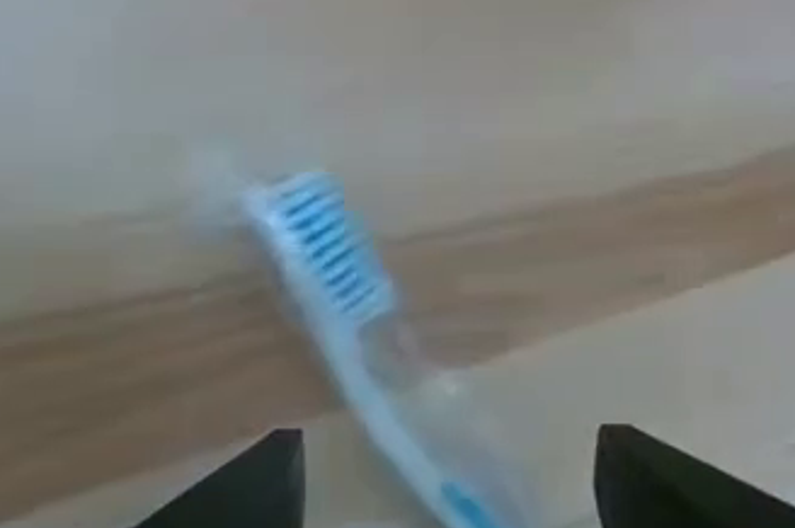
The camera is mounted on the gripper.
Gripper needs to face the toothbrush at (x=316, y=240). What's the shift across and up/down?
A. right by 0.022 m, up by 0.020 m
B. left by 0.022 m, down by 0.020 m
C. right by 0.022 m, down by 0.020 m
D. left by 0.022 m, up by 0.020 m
D

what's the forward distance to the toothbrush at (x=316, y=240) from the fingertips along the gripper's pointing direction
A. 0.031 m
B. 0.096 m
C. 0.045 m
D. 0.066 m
A

